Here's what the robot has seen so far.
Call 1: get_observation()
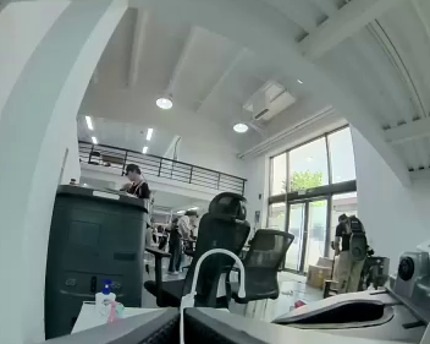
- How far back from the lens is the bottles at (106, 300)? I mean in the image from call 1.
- around 47 cm
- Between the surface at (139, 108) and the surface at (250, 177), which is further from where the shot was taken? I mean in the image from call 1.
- the surface at (250, 177)
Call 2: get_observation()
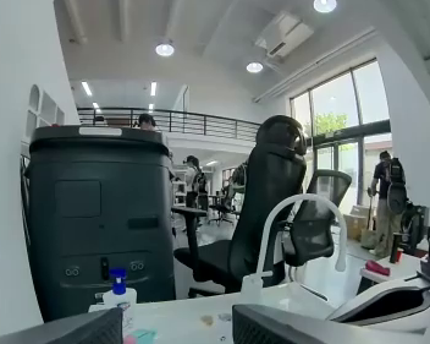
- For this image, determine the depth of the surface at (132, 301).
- around 30 cm
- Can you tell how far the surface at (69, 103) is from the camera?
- around 214 cm
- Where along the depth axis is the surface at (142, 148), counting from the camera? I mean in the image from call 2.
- around 59 cm
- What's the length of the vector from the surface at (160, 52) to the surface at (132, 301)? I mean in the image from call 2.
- around 553 cm
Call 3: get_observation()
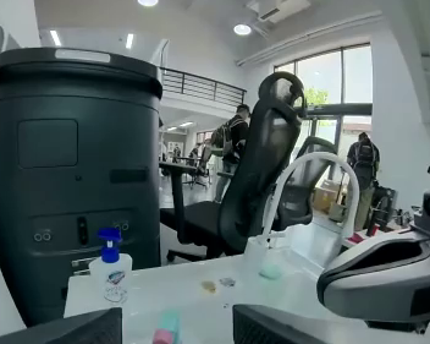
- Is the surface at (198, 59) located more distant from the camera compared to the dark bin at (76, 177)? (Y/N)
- Y
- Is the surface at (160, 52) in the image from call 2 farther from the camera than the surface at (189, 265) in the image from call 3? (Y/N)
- Y
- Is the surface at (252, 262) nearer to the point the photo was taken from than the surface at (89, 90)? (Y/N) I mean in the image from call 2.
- Y
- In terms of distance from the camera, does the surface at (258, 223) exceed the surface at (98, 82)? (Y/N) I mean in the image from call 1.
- Y
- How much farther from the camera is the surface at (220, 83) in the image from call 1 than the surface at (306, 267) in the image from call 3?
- 457 cm
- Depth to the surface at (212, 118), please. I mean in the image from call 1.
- around 650 cm
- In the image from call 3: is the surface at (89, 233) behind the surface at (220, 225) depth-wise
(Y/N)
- N
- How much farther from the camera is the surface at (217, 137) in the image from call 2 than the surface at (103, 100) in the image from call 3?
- 529 cm
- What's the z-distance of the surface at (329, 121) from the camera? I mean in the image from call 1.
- around 476 cm
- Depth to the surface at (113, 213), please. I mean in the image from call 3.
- around 47 cm
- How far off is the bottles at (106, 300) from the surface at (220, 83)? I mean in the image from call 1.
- around 546 cm
